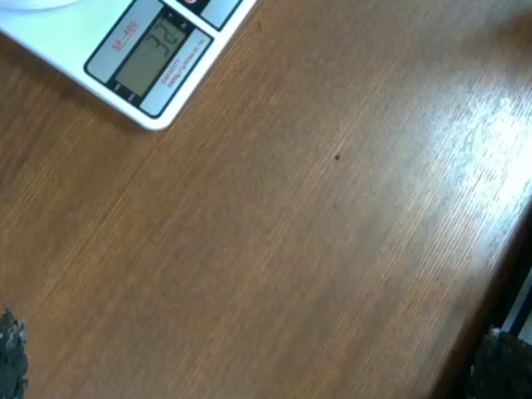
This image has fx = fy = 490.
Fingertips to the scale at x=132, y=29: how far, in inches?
10.4
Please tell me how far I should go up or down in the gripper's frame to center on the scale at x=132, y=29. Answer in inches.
0.9 up
